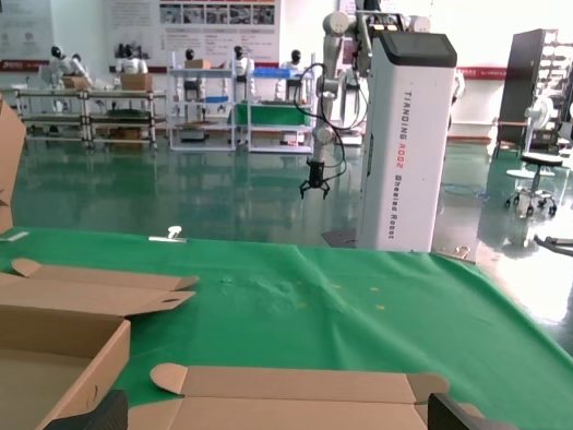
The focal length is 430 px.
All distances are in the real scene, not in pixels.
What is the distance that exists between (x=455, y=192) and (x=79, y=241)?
393.8 cm

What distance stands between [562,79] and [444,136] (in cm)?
452.2

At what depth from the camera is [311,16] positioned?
226.08 inches

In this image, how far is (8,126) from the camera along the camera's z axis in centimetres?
77.7

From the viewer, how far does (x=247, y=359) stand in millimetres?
485

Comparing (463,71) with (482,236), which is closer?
(482,236)

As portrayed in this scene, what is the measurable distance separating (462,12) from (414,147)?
4.957 meters

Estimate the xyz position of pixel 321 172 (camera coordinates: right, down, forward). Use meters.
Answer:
(0.167, -0.203, 2.098)

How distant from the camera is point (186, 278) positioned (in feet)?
2.174

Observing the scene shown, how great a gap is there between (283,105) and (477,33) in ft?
9.031

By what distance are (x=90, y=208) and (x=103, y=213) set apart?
0.501ft

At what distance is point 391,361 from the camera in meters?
0.496

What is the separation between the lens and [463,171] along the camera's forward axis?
16.069ft

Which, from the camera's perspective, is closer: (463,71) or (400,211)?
(400,211)

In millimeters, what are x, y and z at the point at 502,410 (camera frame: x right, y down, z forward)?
(216, 197, 430)

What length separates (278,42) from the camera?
5822mm

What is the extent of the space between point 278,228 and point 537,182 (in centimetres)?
224.0

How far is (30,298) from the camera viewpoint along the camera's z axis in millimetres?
507

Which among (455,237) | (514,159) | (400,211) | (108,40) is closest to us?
(400,211)

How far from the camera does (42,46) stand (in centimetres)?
570.5

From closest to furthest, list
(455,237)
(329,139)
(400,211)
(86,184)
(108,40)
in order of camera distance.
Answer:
(400,211), (329,139), (455,237), (86,184), (108,40)

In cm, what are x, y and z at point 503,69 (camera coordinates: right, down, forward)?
(283.4, -190.3, 575.4)

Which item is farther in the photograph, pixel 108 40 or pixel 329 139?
pixel 108 40
